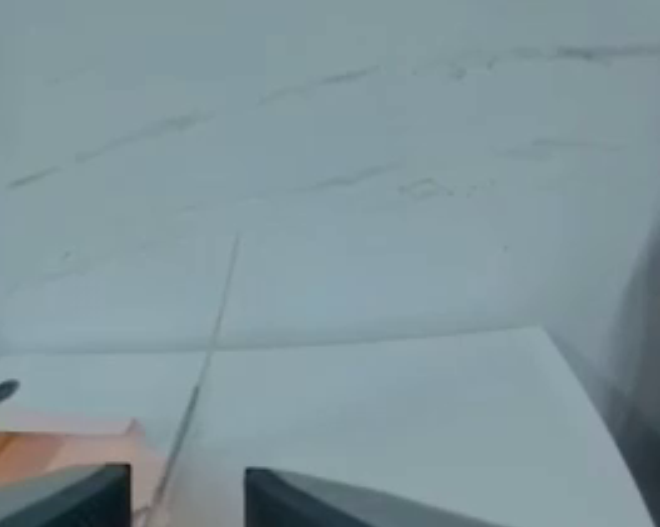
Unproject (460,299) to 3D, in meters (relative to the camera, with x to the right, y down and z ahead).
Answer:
(0.166, 0.045, 0.501)

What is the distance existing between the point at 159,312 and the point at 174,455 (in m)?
0.228

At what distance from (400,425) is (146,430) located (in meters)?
0.285

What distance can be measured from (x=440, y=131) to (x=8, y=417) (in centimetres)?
59.3

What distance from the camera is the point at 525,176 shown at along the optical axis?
440mm

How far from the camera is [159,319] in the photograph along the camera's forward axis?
0.518 meters

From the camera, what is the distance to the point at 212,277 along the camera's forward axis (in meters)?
0.490

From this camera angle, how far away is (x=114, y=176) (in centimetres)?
43.0

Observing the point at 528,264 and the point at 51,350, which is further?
the point at 51,350

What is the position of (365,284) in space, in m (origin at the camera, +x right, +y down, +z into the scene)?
(0.044, 0.027, 0.494)

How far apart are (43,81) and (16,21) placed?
0.319ft

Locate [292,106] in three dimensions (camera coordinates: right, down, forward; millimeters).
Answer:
(-34, -172, 406)

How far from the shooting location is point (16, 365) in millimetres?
511

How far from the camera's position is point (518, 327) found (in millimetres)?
505

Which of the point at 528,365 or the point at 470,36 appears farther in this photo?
the point at 528,365

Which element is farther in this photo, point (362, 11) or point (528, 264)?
point (528, 264)

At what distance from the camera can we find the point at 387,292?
1.633 feet

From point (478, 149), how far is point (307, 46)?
0.700 feet

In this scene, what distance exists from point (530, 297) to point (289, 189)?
0.335 metres

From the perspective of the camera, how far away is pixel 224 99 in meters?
0.399

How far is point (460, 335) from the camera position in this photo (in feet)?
1.670
